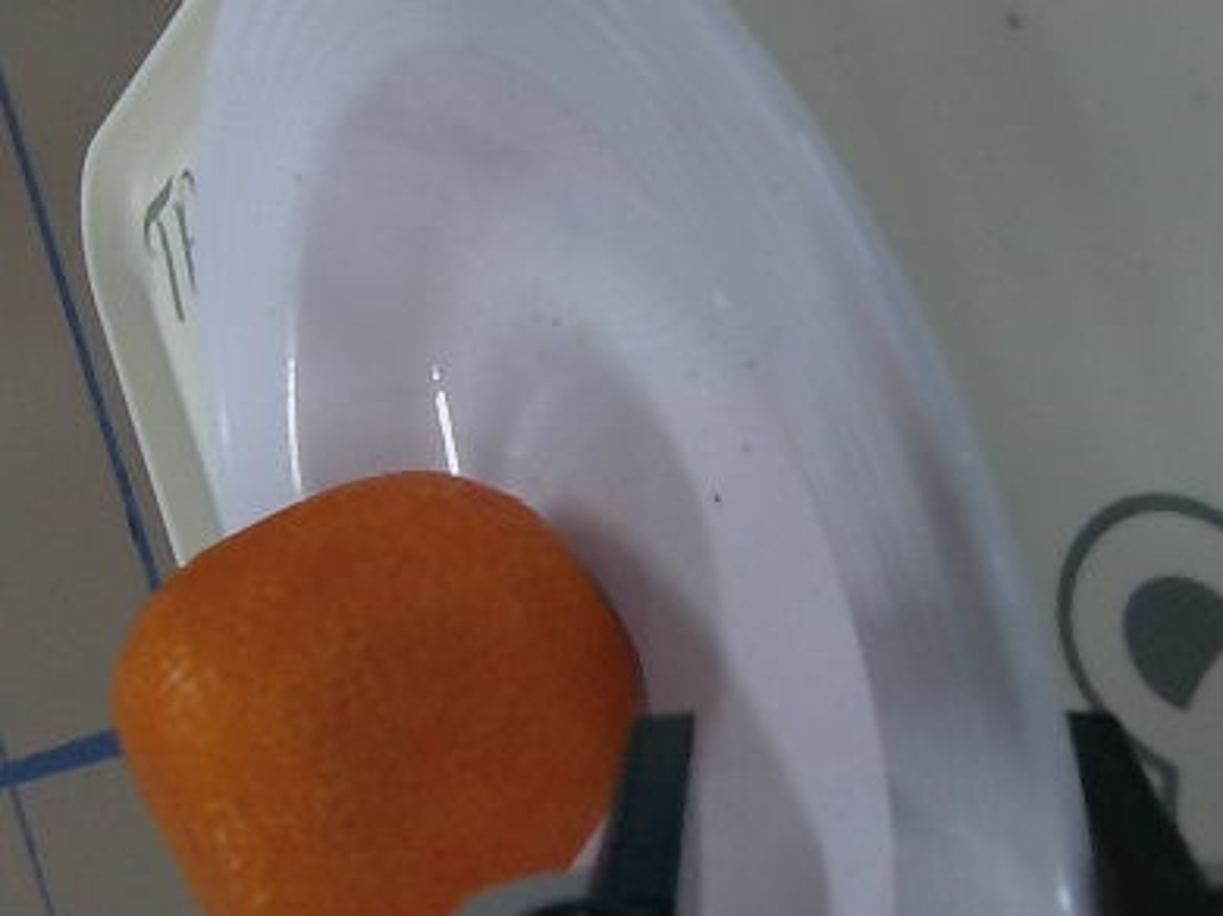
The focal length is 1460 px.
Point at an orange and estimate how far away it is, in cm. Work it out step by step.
Pixel: (381, 697)
Endpoints: (171, 849), (594, 584)
Size in pixels = sqrt((594 - 171)**2 + (849 - 584)**2) = 499 px
Physical size ~ 6.5 cm
Distance = focal length * physical size / size in pixels = 1460 * 6.5 / 499 = 19.0 cm
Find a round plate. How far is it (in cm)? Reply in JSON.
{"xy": [534, 243], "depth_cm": 20.8}
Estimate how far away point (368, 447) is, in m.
0.245
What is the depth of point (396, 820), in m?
0.192
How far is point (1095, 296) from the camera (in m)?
0.170
